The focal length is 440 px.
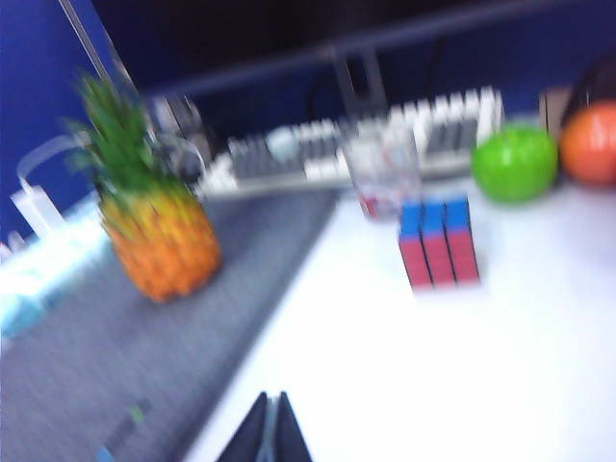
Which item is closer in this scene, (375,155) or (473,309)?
(473,309)

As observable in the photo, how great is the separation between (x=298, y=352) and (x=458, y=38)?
0.475 m

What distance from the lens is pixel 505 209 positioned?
45.7 centimetres

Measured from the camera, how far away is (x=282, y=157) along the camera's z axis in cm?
65.9

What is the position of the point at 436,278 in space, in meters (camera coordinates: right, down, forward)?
(0.106, 0.042, 0.378)

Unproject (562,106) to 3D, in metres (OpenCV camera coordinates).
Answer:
(0.315, -0.156, 0.556)

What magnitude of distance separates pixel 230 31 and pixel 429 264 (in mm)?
394

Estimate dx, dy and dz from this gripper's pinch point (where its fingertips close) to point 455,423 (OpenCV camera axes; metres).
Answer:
(0.099, 0.085, 0.183)

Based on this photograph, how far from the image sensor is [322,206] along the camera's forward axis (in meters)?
0.541

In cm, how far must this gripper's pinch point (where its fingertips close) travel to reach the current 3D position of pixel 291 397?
25.5

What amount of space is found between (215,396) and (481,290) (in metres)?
0.235

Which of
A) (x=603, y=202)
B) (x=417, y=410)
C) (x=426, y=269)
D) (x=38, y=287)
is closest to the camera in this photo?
(x=417, y=410)

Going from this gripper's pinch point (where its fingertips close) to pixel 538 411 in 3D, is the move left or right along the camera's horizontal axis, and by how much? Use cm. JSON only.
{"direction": "right", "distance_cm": 14.6}

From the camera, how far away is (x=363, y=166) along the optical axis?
1.550ft

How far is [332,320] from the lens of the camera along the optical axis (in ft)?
1.282

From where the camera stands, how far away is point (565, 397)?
27.0cm

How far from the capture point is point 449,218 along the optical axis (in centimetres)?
36.7

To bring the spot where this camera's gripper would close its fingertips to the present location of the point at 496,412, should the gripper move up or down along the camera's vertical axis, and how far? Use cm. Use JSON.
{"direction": "down", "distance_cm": 7.8}

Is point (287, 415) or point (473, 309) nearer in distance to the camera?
point (287, 415)

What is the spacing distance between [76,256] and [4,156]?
29.4cm

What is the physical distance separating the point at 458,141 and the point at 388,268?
198 mm

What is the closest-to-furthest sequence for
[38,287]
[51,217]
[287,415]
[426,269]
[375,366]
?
[287,415] → [375,366] → [426,269] → [38,287] → [51,217]

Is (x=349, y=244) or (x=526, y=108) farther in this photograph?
(x=526, y=108)

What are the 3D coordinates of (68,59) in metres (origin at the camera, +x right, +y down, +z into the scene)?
(-0.457, -0.319, 0.821)

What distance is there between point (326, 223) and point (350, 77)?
24.1 centimetres

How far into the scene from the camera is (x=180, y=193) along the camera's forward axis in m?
0.436

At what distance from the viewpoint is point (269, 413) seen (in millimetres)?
87
